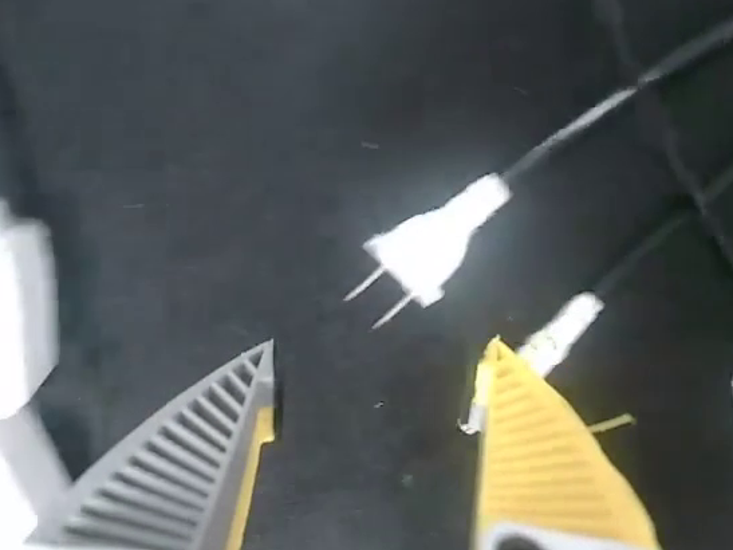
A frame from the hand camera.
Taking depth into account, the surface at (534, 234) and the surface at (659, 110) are two inches apart.
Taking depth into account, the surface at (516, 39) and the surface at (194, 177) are four inches apart.
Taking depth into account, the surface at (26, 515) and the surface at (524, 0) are eight inches apart.
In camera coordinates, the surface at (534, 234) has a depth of seven inches.
